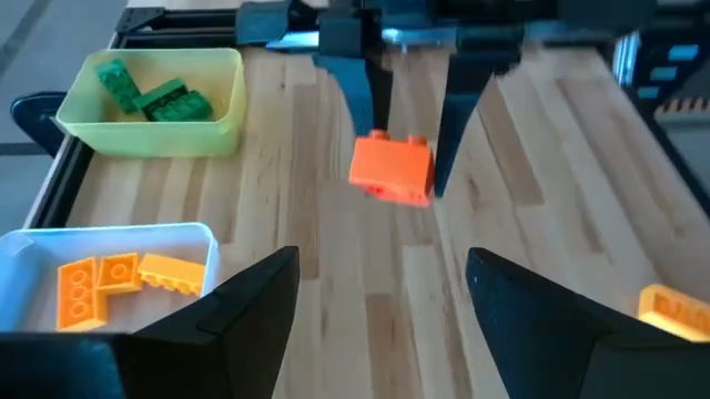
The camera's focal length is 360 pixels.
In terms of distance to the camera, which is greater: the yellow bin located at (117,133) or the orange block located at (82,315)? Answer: The yellow bin.
